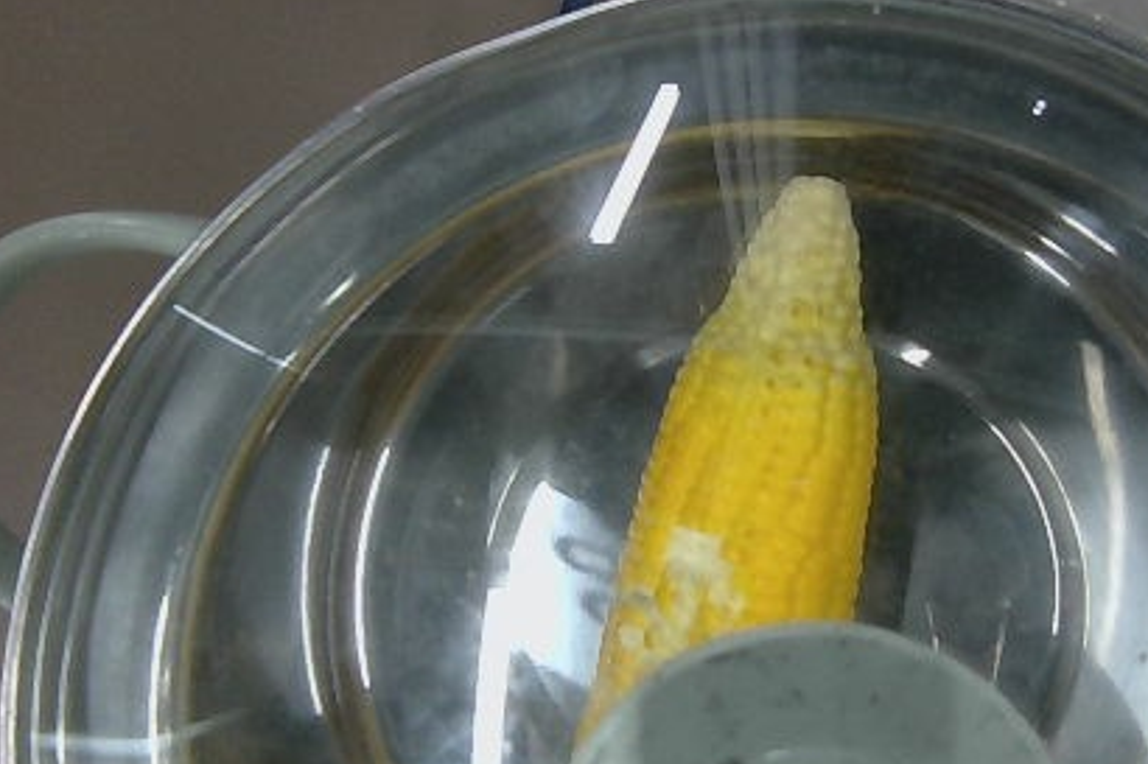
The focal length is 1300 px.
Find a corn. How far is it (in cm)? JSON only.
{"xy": [754, 491], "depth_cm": 23.8}
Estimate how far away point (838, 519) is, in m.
0.243
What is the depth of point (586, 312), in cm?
26.8
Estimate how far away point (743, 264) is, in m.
0.250
